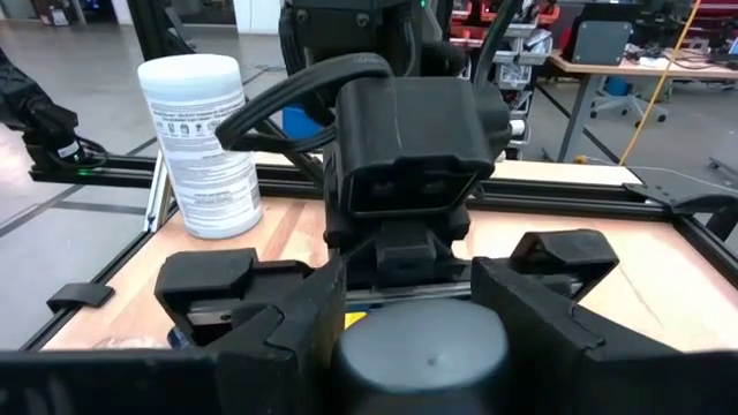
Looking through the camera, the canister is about 0.420m away.
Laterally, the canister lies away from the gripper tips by 0.202m to the left.
